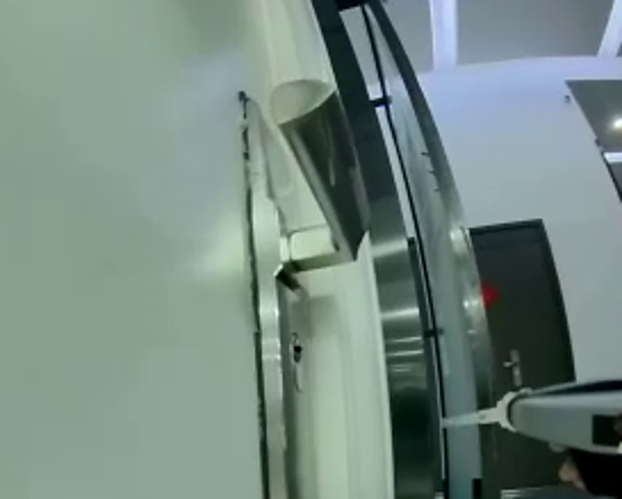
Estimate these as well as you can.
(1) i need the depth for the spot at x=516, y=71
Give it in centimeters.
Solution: Around 387.8 cm.
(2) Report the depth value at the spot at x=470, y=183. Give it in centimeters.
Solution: 344.3 cm from the camera.
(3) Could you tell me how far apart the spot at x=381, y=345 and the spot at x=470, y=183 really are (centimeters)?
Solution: Straight line: 352.4 cm.
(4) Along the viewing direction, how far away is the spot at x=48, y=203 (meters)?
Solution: Its depth is about 0.084 m.
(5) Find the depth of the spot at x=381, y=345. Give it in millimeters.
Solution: Around 347 mm.
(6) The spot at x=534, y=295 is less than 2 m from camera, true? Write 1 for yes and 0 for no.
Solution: 0
